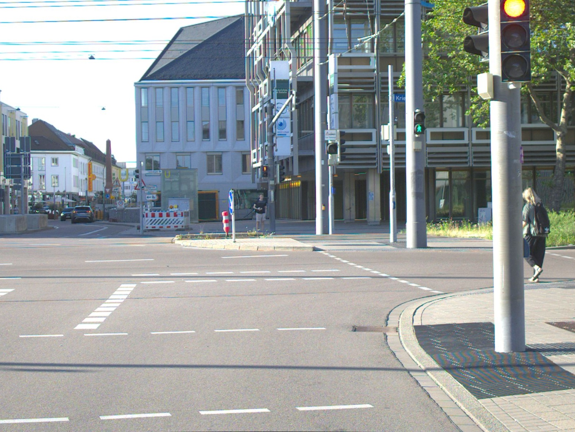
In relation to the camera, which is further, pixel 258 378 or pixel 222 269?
pixel 222 269

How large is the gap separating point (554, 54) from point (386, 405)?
49863 millimetres

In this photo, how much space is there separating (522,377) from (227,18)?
28.3 meters

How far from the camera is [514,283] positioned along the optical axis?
20392 mm

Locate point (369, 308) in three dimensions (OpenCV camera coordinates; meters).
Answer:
(1.08, 1.20, 16.10)

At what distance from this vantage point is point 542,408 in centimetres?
857

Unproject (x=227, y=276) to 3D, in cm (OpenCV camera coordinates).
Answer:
(-106, 106, 2181)

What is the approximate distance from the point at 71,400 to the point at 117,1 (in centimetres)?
2593

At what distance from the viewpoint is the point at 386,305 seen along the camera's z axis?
1655cm

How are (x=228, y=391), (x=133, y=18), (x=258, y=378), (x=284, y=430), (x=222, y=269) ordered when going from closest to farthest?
(x=284, y=430)
(x=228, y=391)
(x=258, y=378)
(x=222, y=269)
(x=133, y=18)

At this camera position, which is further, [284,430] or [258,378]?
[258,378]

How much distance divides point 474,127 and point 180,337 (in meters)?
55.1

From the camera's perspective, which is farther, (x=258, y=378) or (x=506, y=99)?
(x=506, y=99)

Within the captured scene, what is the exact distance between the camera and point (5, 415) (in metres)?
8.41

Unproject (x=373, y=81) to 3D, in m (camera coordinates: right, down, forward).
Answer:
(4.63, -7.23, 66.70)

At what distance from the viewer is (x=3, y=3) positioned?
33480mm

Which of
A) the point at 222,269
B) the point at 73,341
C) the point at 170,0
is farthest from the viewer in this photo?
the point at 170,0

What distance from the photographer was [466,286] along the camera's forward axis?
19771 millimetres

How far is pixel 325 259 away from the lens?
25.8 metres

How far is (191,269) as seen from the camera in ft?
78.4

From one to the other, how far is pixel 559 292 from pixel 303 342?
6947 millimetres

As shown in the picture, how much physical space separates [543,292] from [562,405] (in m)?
9.85

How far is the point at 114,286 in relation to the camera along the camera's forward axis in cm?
1969
